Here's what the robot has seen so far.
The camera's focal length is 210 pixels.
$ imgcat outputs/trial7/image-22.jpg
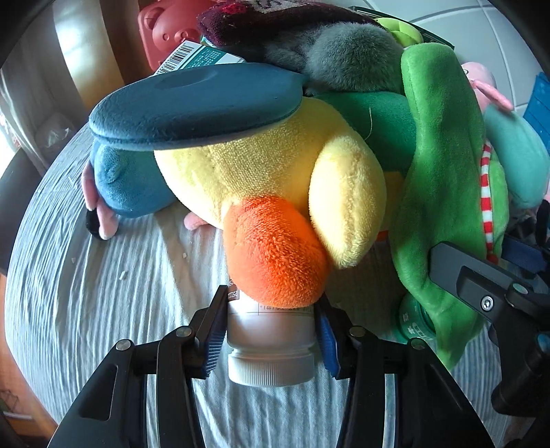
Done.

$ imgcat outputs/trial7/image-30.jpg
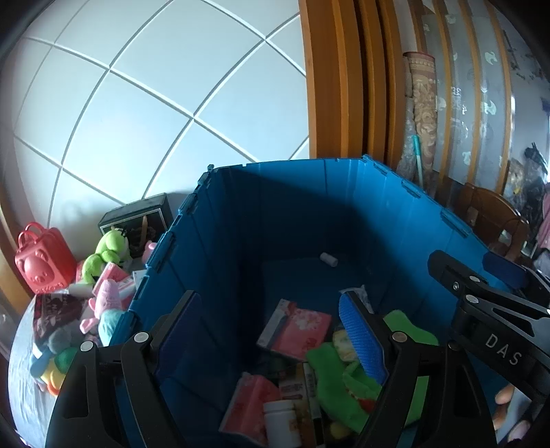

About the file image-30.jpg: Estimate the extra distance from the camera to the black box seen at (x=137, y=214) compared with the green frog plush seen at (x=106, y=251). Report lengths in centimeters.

12 centimeters

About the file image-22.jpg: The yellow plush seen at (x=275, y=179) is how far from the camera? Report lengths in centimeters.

6 centimeters

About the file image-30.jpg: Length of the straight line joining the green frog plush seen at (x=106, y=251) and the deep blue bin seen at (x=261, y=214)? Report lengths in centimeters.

48 centimeters

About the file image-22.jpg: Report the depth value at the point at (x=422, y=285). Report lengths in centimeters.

7 centimeters

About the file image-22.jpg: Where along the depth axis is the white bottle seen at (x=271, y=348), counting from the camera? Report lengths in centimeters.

8 centimeters

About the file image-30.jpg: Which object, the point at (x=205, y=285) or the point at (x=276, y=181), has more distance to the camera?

The point at (x=276, y=181)

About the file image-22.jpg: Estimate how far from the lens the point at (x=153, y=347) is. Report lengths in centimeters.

7 centimeters

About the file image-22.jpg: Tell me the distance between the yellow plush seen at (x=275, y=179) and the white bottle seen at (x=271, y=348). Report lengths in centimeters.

6 centimeters

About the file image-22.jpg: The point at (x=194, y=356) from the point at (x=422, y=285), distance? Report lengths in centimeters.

10 centimeters

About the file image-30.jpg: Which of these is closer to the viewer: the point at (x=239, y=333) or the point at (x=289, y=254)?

The point at (x=239, y=333)

